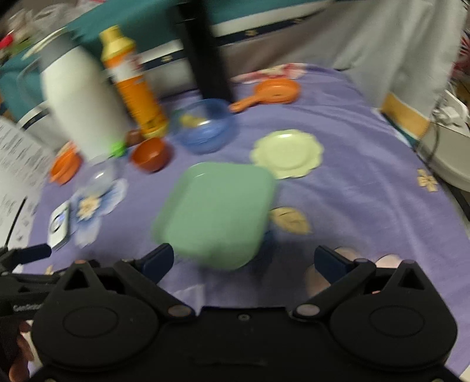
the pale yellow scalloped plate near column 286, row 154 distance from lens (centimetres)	30
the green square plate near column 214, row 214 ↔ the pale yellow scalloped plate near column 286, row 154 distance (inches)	5
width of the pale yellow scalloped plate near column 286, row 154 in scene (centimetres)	11
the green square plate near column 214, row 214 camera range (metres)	0.27
